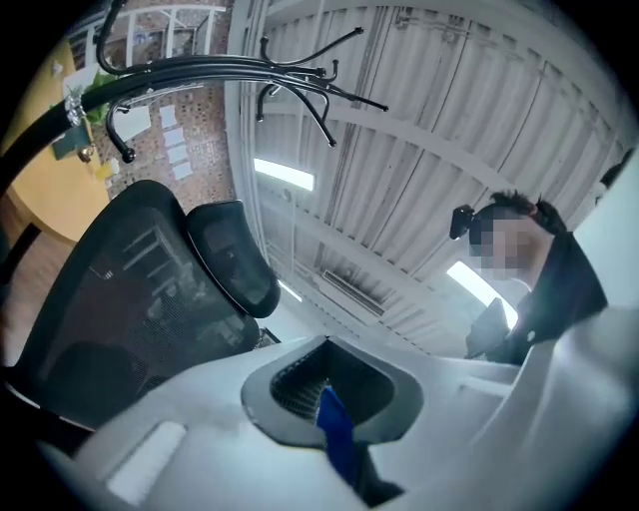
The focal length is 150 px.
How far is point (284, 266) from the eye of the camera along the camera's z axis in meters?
3.644

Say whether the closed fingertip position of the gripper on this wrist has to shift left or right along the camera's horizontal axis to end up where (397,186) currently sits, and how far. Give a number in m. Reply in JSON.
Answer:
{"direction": "right", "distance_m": 0.811}

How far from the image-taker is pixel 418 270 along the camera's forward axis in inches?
73.61

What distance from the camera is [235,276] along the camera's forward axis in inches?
14.19

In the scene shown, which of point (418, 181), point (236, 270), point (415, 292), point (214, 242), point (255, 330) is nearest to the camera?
point (214, 242)

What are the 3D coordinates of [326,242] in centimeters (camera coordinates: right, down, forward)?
(5.7, -24.1, 233.5)

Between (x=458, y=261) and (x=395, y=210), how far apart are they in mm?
899

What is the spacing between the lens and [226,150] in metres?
1.875

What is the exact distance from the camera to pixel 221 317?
0.333 metres

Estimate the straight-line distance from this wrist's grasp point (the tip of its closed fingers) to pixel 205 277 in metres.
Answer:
0.333

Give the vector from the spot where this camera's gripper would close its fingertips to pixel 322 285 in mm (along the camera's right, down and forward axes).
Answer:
(-15, 510, 2813)

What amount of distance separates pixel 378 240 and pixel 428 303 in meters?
1.215

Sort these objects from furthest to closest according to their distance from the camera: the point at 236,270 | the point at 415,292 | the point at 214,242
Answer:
the point at 415,292
the point at 236,270
the point at 214,242

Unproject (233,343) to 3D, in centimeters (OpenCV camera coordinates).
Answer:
(-26.2, 25.2, 36.4)

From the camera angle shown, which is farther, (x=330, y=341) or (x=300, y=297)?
(x=300, y=297)

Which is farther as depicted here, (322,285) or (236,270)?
(322,285)

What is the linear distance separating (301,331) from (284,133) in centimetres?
408.7

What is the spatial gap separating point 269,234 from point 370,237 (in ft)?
7.570

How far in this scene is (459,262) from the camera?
1.037m

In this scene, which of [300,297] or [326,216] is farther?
[300,297]

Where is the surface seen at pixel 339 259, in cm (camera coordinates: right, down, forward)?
(29.4, 4.6, 264.9)

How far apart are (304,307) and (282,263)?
52.22 inches

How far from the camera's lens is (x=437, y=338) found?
7.422 ft

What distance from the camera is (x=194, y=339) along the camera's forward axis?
26.2 centimetres

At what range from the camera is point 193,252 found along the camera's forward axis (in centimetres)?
25.8

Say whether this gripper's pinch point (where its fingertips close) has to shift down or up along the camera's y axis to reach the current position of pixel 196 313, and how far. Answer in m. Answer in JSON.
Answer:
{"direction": "down", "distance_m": 0.076}

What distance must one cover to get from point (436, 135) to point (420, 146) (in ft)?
0.568
